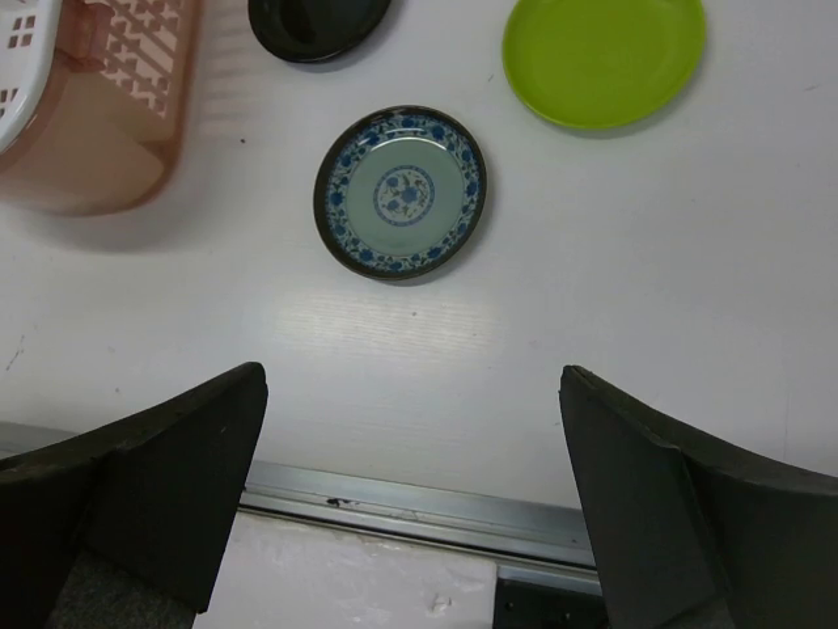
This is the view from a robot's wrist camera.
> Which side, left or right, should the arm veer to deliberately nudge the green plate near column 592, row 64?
Right.
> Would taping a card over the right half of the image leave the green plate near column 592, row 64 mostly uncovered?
No.
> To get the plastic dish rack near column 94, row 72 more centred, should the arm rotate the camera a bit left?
Yes.
